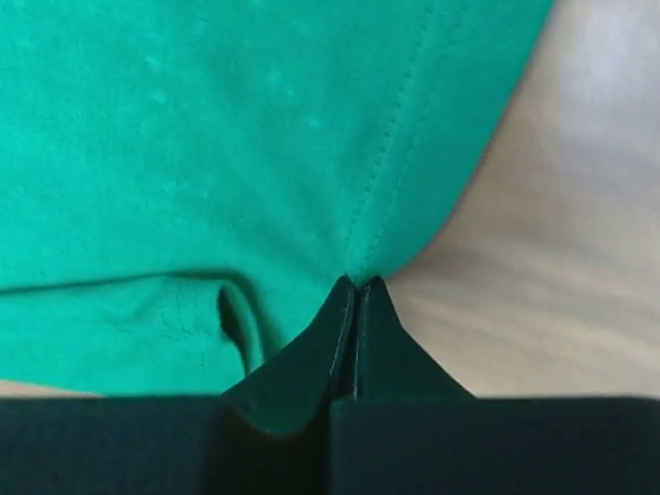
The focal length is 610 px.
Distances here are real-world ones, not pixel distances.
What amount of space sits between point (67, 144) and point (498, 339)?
12.0 centimetres

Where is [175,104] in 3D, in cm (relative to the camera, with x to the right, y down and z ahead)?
(-3.4, -3.2, 13.8)

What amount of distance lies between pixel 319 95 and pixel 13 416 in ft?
0.335

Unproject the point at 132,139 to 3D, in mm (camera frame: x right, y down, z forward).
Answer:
(-46, -26, 147)

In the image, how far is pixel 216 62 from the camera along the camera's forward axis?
0.129 metres

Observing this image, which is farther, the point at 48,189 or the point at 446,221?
the point at 48,189

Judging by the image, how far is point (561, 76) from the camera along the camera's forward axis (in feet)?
0.361

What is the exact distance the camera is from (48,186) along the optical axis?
0.163 m

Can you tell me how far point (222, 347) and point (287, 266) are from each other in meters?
0.041

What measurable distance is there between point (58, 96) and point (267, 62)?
0.173ft

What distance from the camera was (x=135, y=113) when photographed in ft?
0.466

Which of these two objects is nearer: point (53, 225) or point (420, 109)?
point (420, 109)

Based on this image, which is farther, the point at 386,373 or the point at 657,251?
the point at 657,251

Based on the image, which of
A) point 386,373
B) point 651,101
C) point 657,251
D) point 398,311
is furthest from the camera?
point 398,311

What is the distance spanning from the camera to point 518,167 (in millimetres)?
125

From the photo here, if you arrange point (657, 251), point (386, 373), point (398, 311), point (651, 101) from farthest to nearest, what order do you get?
point (398, 311) > point (657, 251) > point (651, 101) > point (386, 373)

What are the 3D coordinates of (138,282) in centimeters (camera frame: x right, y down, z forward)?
(-5.4, 1.0, 18.0)

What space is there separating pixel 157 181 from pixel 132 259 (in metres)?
0.031

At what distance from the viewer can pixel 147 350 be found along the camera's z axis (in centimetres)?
19.6

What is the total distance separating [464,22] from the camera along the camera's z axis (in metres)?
0.109

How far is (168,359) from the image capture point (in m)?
0.197

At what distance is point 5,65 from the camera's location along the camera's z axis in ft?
0.462

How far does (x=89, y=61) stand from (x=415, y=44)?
7.2 cm
